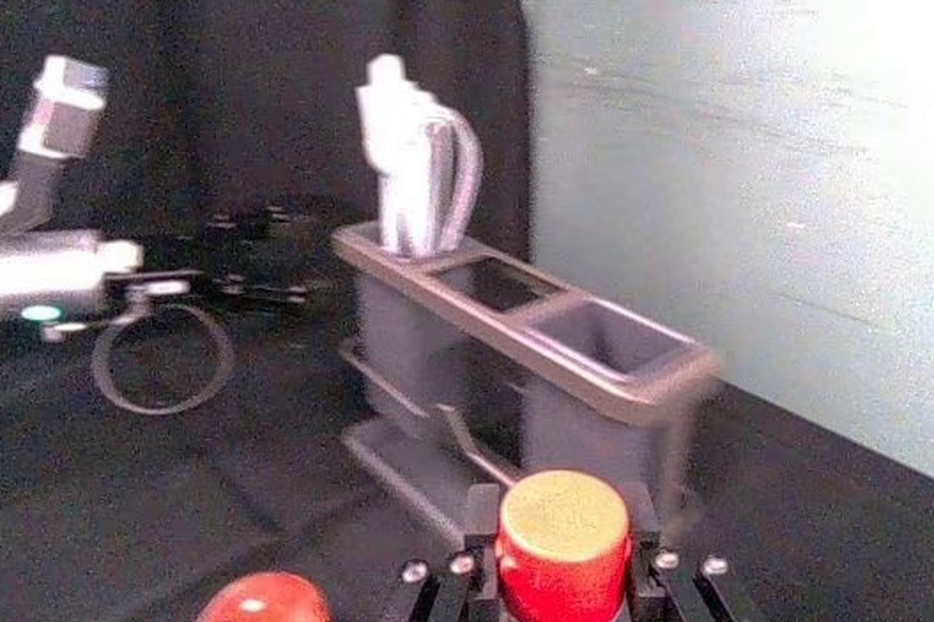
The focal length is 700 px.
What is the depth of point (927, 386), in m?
0.741
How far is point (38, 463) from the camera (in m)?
0.465
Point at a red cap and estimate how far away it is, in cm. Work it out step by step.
Location: (565, 520)
Endpoints: (496, 553), (628, 553)
Apparent size = 628 - 496 = 132 px
Real size ≈ 2.6 cm
Distance = focal length * real size / apparent size = 700 * 2.6 / 132 = 13.8 cm
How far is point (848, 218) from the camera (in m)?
0.758
